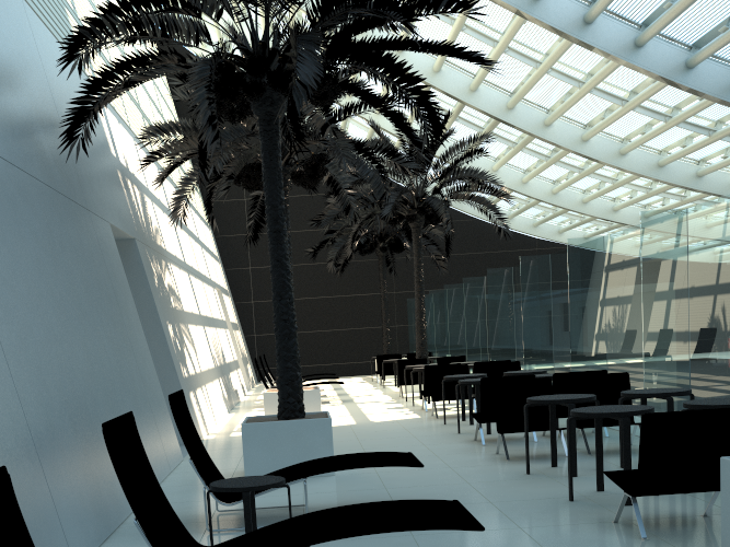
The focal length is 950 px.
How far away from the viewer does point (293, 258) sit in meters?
35.7

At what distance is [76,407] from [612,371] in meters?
7.92

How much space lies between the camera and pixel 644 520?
712 centimetres

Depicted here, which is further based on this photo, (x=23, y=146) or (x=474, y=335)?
(x=474, y=335)

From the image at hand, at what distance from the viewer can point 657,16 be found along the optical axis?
17.2m

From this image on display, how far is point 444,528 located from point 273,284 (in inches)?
247

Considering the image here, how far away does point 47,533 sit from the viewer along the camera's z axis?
6.07m

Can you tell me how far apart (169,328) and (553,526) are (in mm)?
9531

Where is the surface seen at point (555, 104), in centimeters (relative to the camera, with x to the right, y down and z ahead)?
(434, -376, 2327)

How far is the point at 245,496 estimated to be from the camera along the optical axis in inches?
258

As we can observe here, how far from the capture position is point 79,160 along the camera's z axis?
12.0m

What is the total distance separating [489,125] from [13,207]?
18797mm

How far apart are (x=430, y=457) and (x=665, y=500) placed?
3929mm

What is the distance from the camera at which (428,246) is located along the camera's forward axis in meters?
32.5

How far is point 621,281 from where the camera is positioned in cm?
1289

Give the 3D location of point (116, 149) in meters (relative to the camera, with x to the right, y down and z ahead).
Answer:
(-4.01, -1.97, 15.87)

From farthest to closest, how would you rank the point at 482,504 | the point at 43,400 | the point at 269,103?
the point at 269,103
the point at 482,504
the point at 43,400

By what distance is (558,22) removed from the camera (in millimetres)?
17487

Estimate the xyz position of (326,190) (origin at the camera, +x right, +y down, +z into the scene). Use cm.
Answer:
(-142, -292, 3595)

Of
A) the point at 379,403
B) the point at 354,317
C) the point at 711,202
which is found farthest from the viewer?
the point at 354,317

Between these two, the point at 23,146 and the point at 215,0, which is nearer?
the point at 23,146

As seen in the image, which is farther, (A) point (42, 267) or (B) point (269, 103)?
(B) point (269, 103)

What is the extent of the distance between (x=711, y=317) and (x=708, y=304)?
0.51ft
